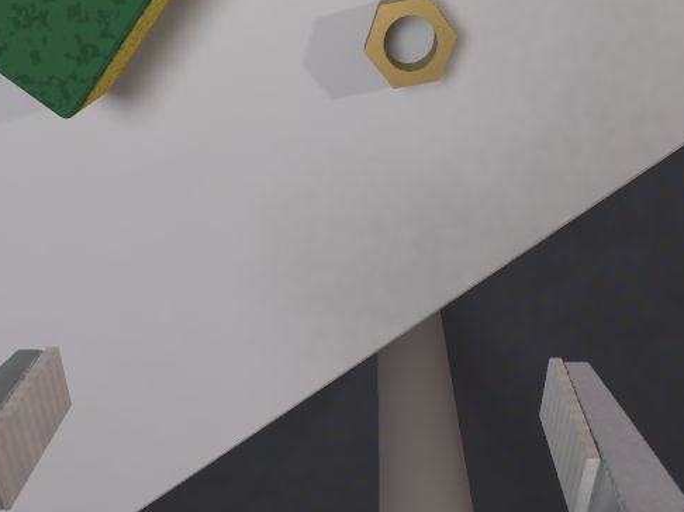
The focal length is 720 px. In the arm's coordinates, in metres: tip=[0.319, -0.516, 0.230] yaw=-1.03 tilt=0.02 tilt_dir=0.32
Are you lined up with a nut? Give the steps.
Nut: pixel (418, 68)
Spot straight below the gripper: (340, 128)
Error right in the picture ≈ 0.026 m
Error up in the picture ≈ 0.023 m
Picture right, in the arm's axes = (cos(yaw), sin(yaw)) = (cos(-1.03), sin(-1.03)) = (0.515, -0.857)
Picture up, in the arm's axes = (-sin(yaw), cos(yaw)) = (0.857, 0.515)
Move = error right × picture right + error up × picture up = 0.026 × (0.515, -0.857) + 0.023 × (0.857, 0.515) = (0.033, -0.010) m
Goal = tip + move = (0.319, -0.516) + (0.033, -0.010) = (0.352, -0.526) m
Length of the move = √(0.033² + (-0.010)²) = 0.034 m
Lined up (within 0.02 m)? 0.034 ≥ 0.02, so no
